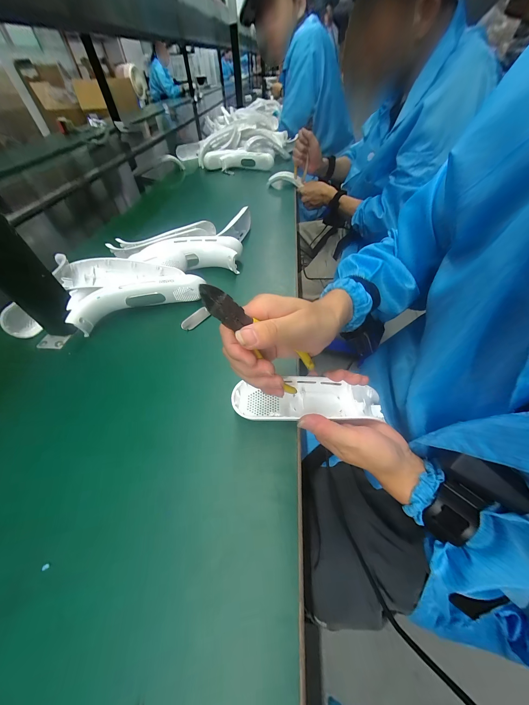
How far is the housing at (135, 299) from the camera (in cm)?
37.1
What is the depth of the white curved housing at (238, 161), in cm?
89.2
